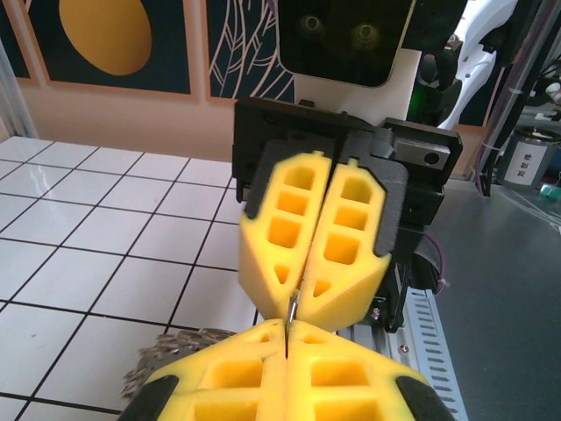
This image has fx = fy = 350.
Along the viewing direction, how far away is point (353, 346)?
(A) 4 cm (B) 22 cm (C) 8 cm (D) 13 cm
(C)

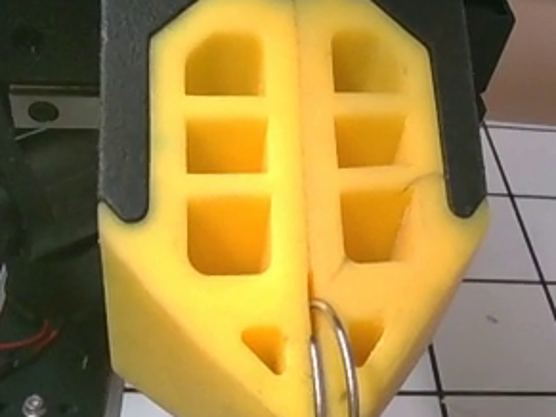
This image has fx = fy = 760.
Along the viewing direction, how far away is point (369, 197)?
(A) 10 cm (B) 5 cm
(A)

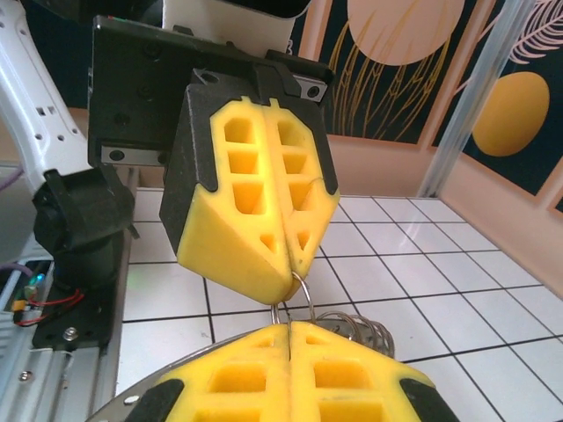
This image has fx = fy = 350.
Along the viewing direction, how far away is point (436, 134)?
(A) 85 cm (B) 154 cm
(A)

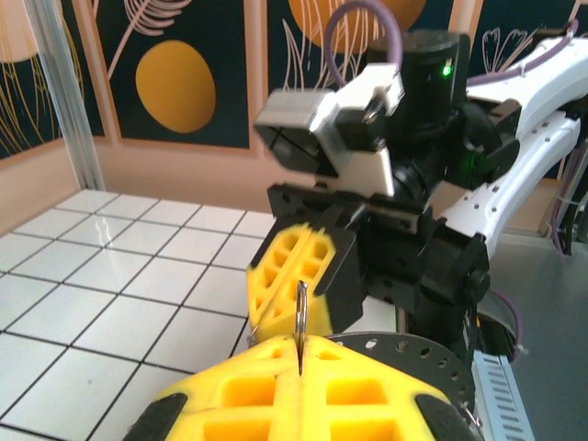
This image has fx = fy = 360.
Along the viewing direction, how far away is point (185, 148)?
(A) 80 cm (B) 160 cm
(A)

